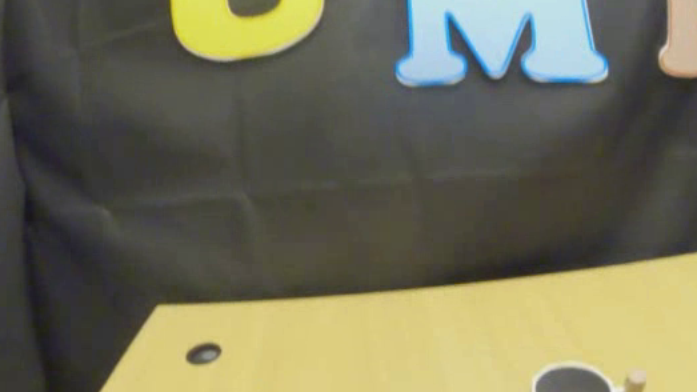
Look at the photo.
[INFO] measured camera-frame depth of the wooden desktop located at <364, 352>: 21 inches.
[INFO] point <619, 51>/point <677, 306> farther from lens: Point <619, 51>.
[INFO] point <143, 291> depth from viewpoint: 33 inches.
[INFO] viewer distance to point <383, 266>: 31 inches.
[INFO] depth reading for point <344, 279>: 31 inches.
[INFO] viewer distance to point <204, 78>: 28 inches.
